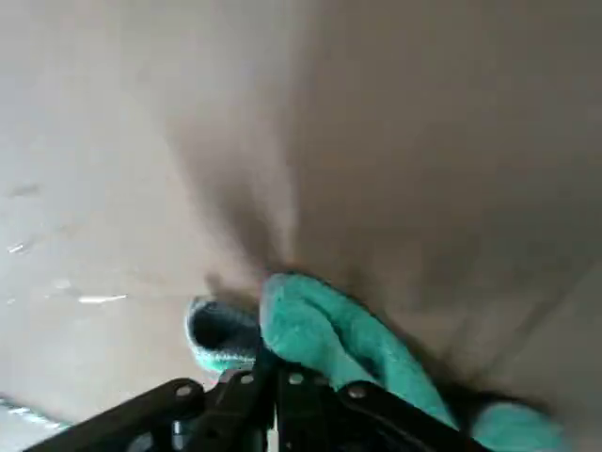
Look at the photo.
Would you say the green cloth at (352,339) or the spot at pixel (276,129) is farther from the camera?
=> green cloth at (352,339)
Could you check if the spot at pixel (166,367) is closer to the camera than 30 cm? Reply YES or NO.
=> YES
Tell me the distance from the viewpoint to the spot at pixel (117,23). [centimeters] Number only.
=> 9.0
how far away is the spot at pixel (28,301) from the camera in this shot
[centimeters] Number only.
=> 20.1
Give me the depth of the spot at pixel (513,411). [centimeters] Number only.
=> 16.8
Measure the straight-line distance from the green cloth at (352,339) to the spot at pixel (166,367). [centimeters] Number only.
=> 14.8
